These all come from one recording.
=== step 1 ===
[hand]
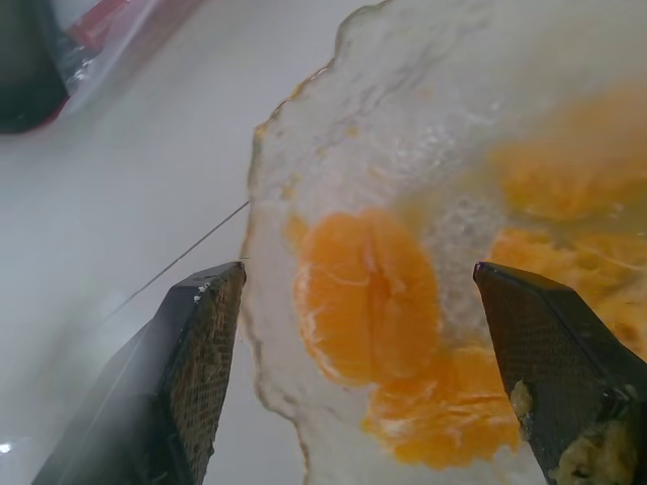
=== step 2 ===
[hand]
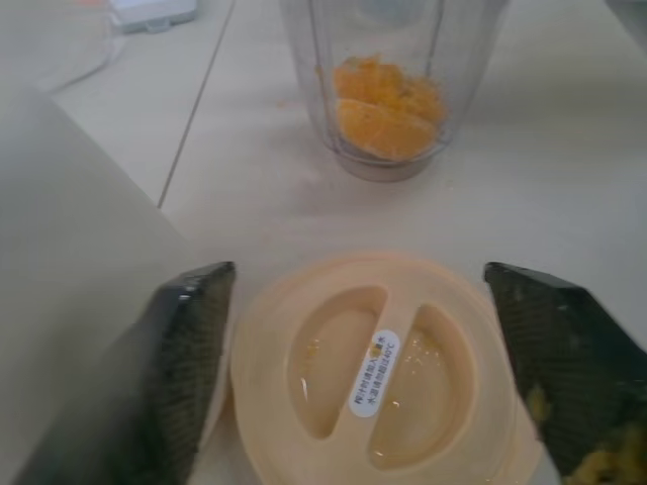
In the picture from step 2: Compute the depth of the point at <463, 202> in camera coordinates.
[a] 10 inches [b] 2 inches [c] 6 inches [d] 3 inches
[a] 10 inches

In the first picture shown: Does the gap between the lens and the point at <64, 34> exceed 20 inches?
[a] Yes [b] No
[b] No

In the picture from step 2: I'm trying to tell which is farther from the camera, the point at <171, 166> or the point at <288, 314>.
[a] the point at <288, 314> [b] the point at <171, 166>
[b] the point at <171, 166>

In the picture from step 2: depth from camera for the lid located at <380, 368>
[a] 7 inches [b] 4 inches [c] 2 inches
[a] 7 inches

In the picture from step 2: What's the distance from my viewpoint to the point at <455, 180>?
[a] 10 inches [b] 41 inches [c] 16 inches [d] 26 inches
[a] 10 inches

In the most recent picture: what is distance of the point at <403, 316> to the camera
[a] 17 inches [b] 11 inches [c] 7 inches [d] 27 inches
[c] 7 inches

